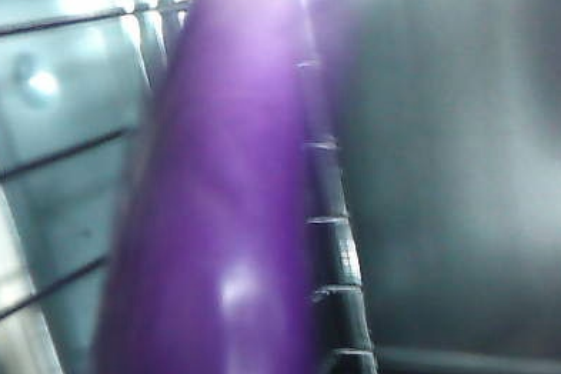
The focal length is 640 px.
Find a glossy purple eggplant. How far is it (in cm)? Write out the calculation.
Pixel: (211, 334)
Edge pixels: (113, 262), (308, 260)
Size in pixels = √((308 - 113)² + (262 - 260)²) = 195 px
Physical size ≈ 3.1 cm
Depth = focal length × physical size / size in pixels = 640 × 3.1 / 195 = 10.2 cm
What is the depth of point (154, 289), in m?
0.10
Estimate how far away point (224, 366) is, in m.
0.09
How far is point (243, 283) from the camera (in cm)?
9.3
